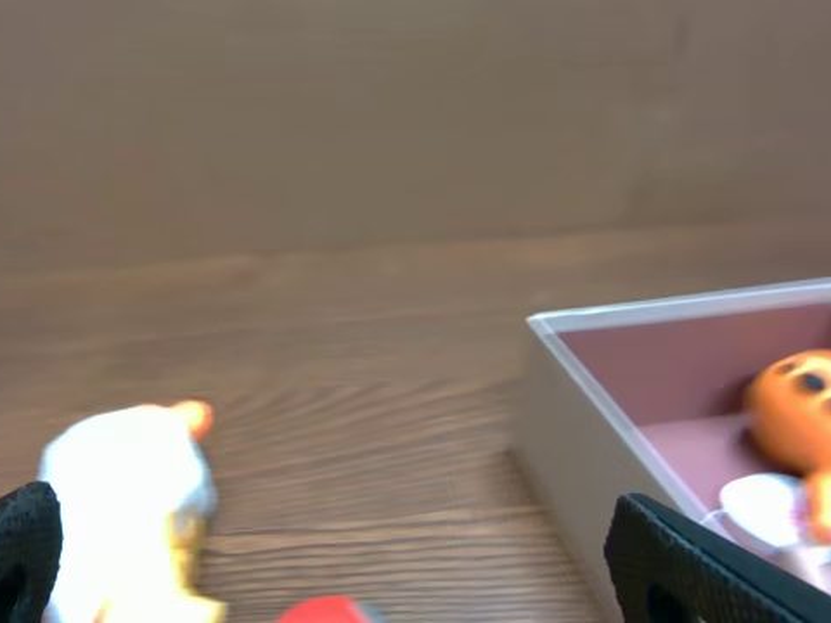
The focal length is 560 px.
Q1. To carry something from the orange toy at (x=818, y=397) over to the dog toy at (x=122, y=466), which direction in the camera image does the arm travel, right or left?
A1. left

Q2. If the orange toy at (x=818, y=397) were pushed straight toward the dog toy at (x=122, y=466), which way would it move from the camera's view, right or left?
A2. left

